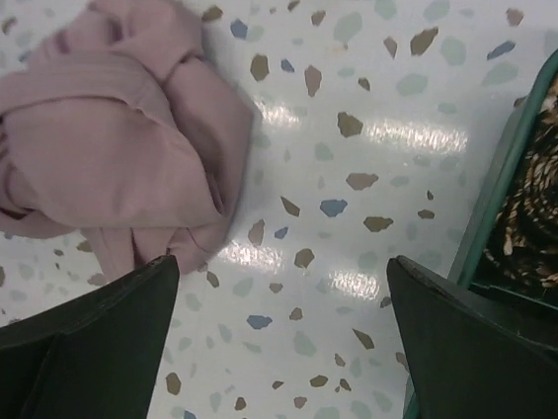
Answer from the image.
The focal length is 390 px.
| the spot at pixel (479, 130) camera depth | 238 millimeters |
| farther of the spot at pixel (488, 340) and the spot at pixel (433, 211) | the spot at pixel (433, 211) |
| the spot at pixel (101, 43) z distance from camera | 267 millimeters |
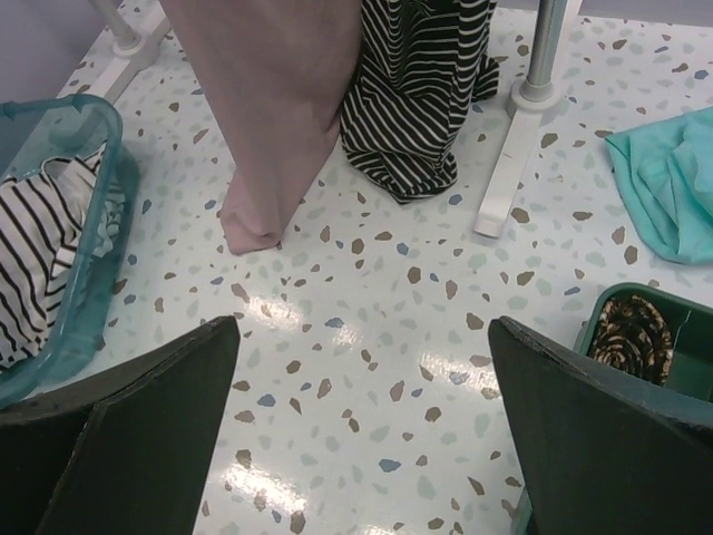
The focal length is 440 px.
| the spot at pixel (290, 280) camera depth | 483 millimeters |
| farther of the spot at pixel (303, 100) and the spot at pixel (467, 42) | the spot at pixel (303, 100) |
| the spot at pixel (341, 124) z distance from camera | 529 millimeters |
